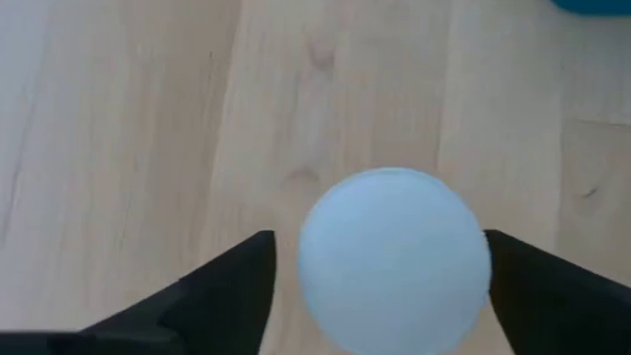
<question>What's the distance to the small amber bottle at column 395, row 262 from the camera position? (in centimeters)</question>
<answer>8.7</answer>
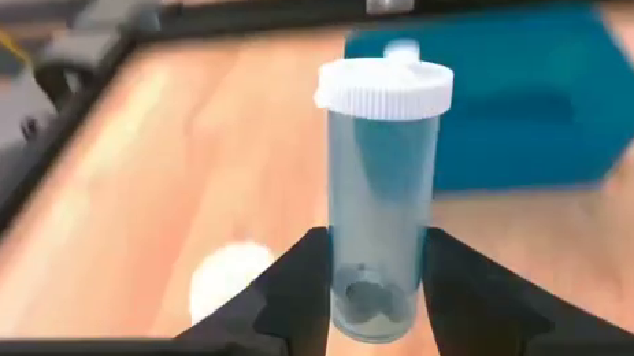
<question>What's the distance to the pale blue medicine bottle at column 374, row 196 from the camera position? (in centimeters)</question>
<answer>9.1</answer>
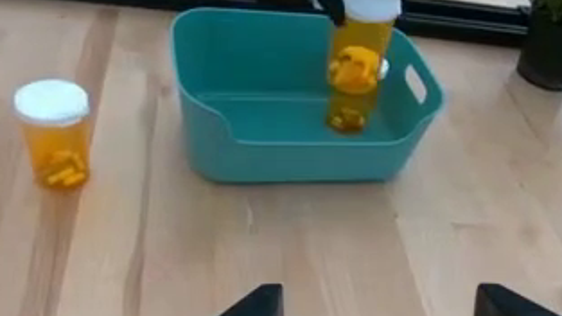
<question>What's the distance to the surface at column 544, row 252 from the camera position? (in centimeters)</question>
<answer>44.4</answer>
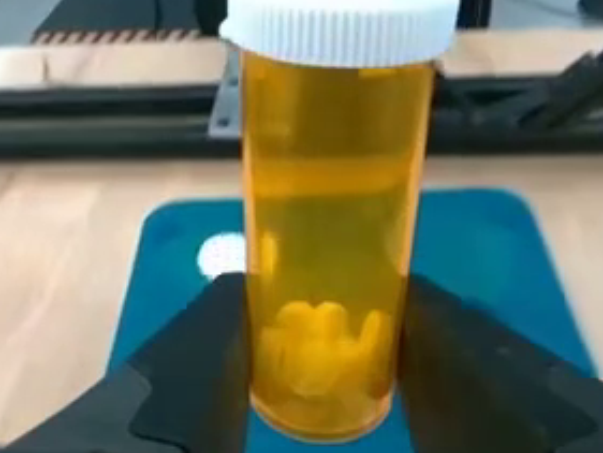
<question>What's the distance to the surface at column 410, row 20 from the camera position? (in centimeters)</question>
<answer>7.4</answer>
